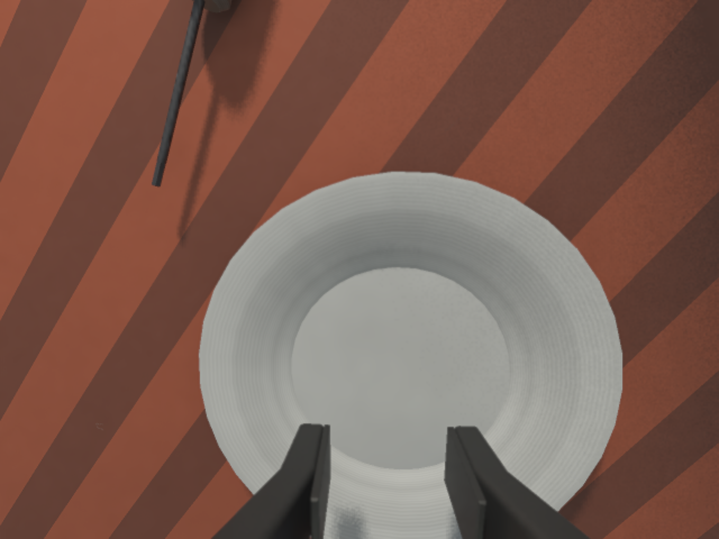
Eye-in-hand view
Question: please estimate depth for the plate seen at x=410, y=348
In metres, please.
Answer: The depth is 0.137 metres.

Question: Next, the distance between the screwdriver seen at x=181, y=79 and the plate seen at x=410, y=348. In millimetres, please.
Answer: Roughly 144 millimetres.

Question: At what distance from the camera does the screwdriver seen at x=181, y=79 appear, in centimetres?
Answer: 11.9 centimetres, roughly.

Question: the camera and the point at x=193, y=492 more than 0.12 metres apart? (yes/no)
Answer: yes

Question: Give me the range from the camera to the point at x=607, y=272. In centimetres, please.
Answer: The point at x=607, y=272 sits about 12.8 centimetres away.

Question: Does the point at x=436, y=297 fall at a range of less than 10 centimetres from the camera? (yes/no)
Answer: no

